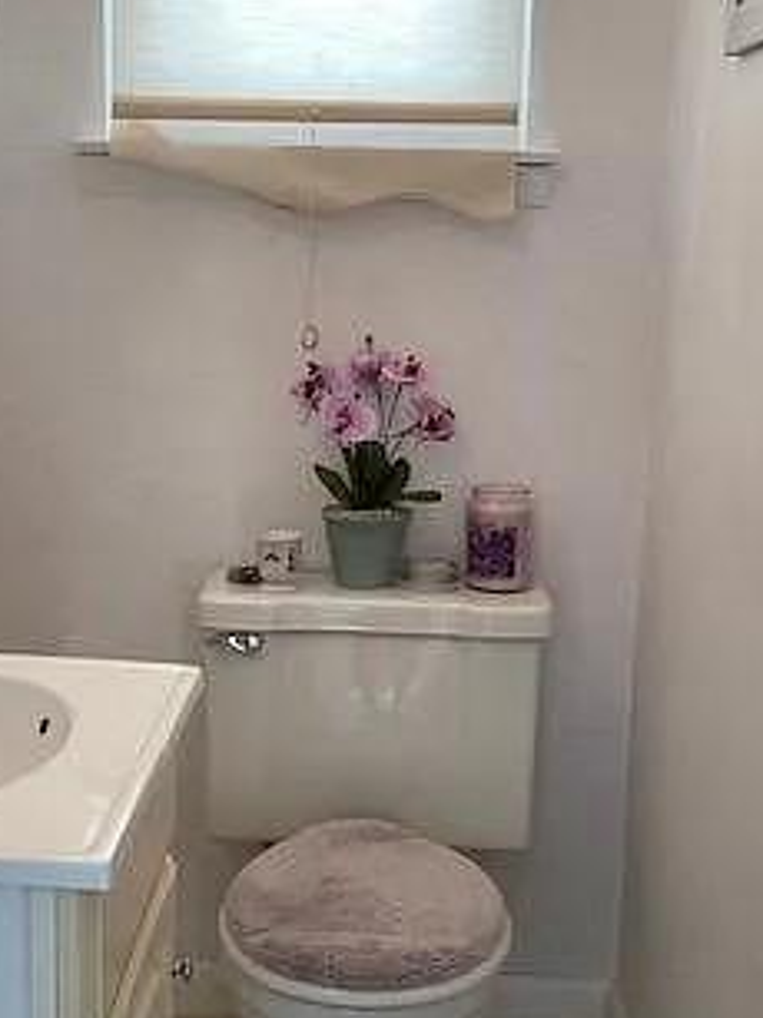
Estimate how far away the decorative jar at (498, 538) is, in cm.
249.0
